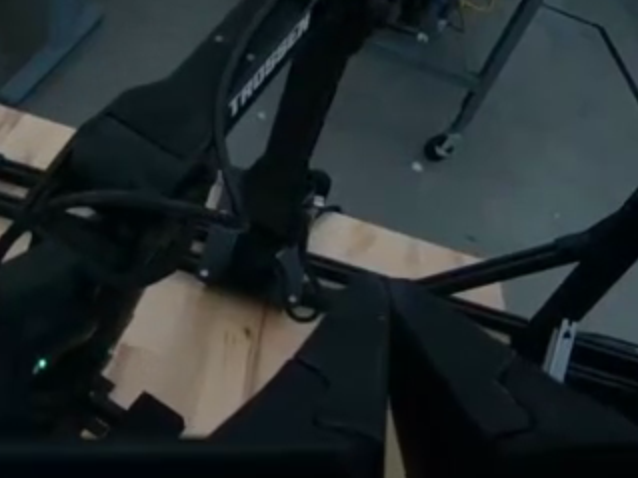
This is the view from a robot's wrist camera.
how far between point x=601, y=133 and point x=501, y=317
Use centimeters.
Approximately 286.8 cm.
am i right that point x=151, y=27 is further from camera than point x=513, y=355
Yes.
Is the separation between point x=197, y=195 and the camera under 57 cm?
Yes.
Figure out whether point x=491, y=3 or point x=601, y=133 is nearer the camera.
Point x=601, y=133 is nearer.
How far back from the lens is point x=103, y=279 (centimeters)?
Maybe 34.1 cm.
i need the depth for point x=501, y=317
Use centimeters.
Around 88.7 cm.
